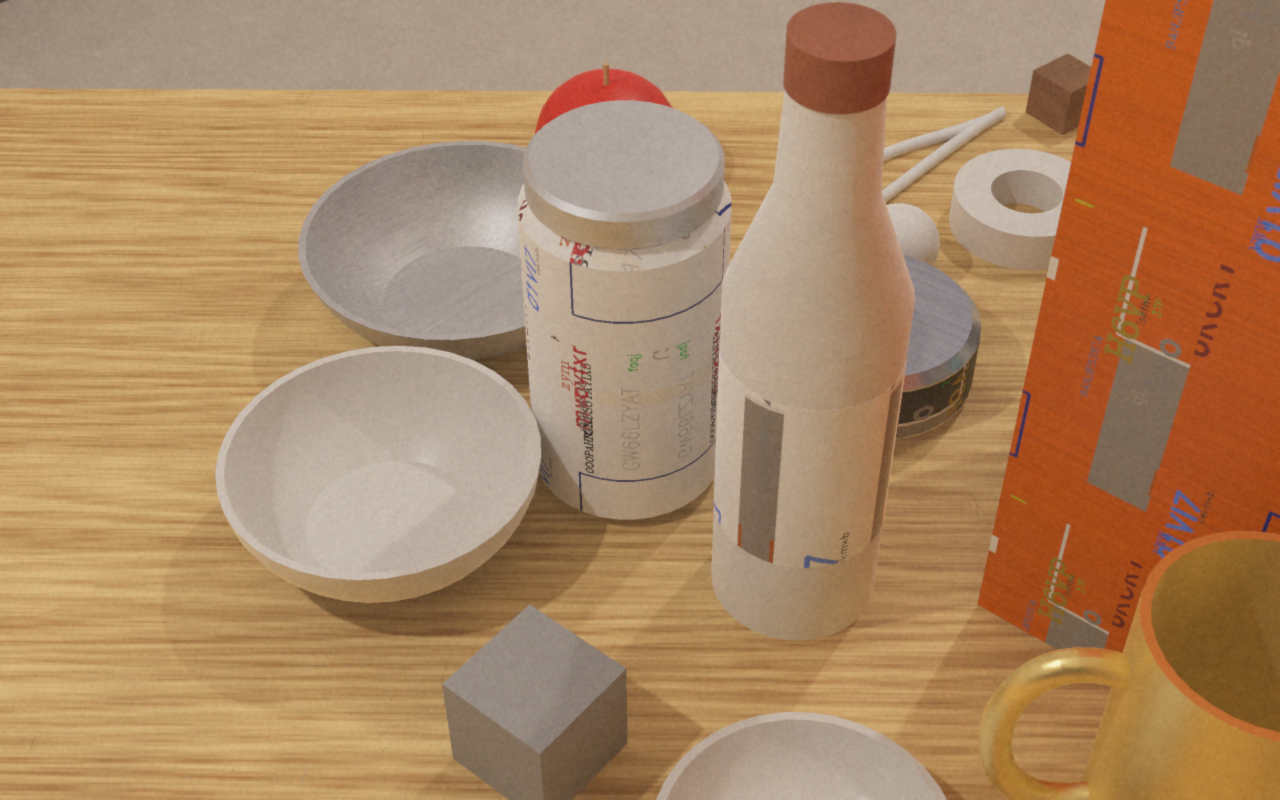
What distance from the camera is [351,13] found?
2.438m

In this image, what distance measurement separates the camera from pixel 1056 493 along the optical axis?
1.811 feet

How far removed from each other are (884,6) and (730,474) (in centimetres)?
200.1

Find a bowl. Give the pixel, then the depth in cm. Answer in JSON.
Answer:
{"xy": [379, 472], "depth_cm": 65.5}

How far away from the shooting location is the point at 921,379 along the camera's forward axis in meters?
0.649

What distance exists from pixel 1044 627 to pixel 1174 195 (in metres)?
0.192

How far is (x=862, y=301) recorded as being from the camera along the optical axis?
500 mm

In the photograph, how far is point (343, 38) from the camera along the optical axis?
2391 millimetres

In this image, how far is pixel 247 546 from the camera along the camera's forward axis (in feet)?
1.924

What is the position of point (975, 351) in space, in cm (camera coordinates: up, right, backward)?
(1.9, 13.2, -66.4)

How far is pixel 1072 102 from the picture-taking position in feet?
2.651

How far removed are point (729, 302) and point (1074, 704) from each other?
19.2 centimetres

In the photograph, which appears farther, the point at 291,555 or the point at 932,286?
the point at 932,286

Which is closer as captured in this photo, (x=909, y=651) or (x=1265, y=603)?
(x=1265, y=603)

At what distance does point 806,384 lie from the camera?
51.3 cm

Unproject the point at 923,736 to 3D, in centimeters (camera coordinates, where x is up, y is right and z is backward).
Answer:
(-11.4, 9.6, -57.1)

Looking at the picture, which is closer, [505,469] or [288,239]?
[505,469]

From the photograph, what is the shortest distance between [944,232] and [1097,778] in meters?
0.321
